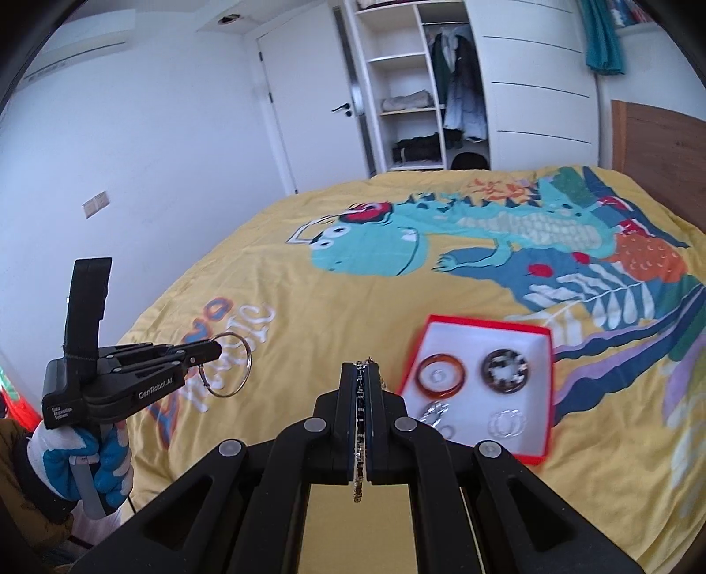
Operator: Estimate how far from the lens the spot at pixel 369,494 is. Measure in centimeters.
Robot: About 26.3 centimeters
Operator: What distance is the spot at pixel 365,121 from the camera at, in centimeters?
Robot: About 180.0 centimeters
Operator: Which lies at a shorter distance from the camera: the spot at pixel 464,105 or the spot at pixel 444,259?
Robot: The spot at pixel 444,259
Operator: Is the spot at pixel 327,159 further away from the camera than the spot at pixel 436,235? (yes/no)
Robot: Yes
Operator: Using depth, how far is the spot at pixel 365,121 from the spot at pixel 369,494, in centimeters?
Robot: About 224.7 centimeters
